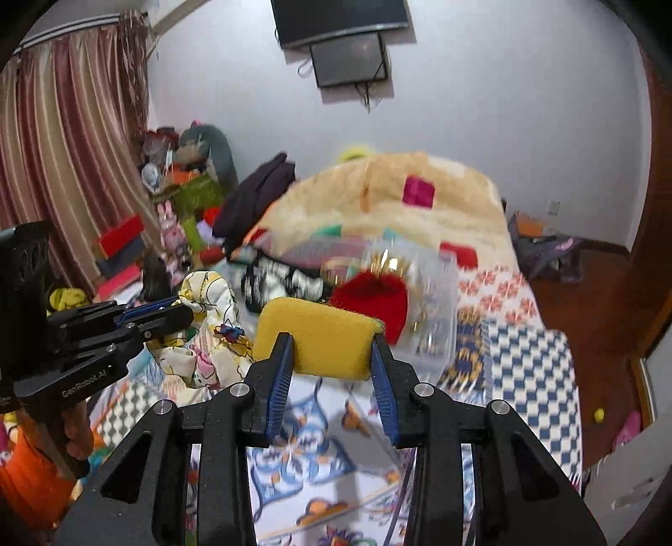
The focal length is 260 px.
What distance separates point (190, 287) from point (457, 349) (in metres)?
0.272

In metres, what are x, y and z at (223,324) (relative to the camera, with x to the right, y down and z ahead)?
(-0.068, 0.030, 0.159)

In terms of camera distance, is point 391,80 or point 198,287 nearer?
point 198,287

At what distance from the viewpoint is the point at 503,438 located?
1.92 inches

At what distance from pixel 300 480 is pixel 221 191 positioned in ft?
6.154

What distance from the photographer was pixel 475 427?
6.0 centimetres

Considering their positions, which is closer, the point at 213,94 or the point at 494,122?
the point at 494,122

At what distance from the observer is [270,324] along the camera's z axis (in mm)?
122

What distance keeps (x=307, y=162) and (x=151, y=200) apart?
3.841 feet

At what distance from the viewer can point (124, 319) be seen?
0.140 metres

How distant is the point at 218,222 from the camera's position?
89.7 centimetres

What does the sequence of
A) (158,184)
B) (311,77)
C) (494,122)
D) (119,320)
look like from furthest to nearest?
(158,184) → (311,77) → (494,122) → (119,320)

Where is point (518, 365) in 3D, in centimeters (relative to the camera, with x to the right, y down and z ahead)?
(21.4, 9.8, 22.3)

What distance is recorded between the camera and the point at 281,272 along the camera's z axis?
0.308 m

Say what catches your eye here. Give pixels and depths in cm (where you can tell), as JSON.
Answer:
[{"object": "red pouch", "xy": [372, 303], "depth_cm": 23.3}, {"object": "patterned bed", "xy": [529, 349], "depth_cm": 23.5}, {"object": "clear bin", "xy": [437, 336]}, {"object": "yellow sponge", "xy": [315, 336], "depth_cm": 11.4}]

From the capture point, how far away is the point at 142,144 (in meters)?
1.526

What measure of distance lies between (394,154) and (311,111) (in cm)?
91.6

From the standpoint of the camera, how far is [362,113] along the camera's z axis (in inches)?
49.46
